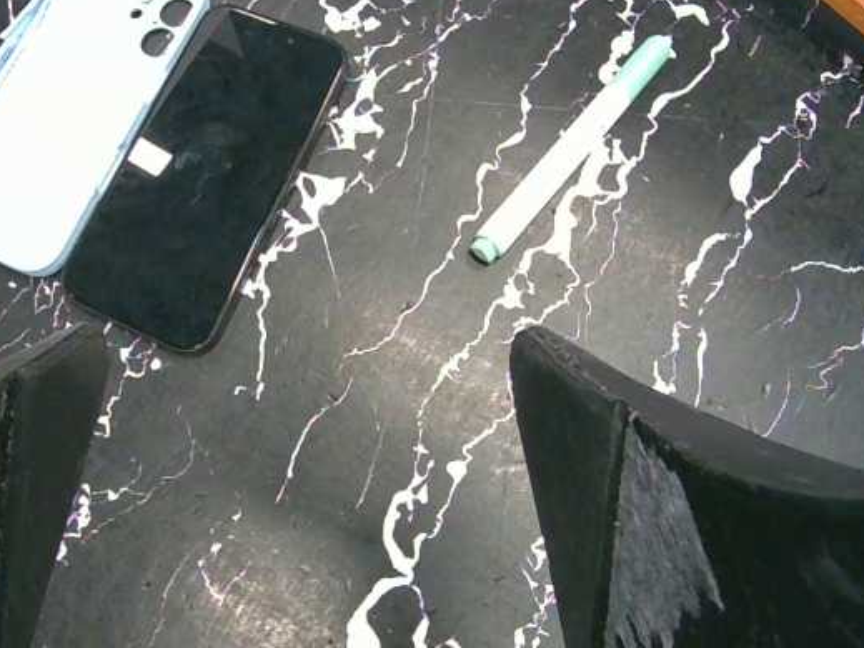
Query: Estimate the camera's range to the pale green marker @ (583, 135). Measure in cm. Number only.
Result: 29.4
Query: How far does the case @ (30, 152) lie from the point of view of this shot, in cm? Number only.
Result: 31.2
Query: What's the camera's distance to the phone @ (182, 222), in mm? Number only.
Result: 295
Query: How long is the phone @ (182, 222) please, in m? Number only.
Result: 0.145
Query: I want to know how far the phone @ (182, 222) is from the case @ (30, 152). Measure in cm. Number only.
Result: 7.8
